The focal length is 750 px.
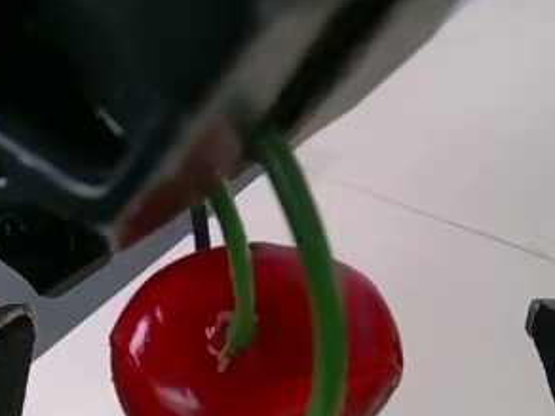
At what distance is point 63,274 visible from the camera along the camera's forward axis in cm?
9.3

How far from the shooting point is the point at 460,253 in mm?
464

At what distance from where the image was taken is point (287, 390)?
81 millimetres

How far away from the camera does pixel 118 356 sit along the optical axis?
0.291ft

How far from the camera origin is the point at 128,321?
90mm
